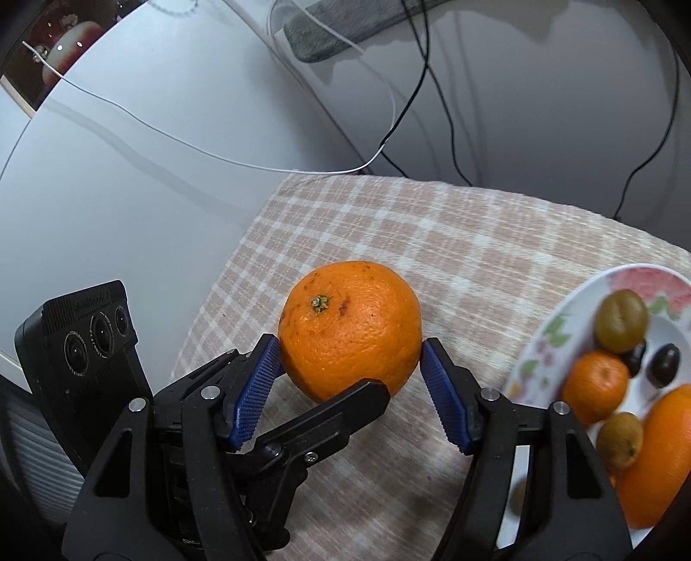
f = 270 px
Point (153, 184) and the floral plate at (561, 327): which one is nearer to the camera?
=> The floral plate at (561, 327).
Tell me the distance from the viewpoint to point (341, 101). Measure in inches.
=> 14.7 in.
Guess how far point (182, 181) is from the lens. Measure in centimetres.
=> 29.1 cm.
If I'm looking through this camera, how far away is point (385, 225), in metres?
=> 0.234 m.
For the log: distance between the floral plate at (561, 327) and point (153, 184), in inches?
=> 16.5 in.
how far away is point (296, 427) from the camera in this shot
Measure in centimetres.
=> 8.1 cm.
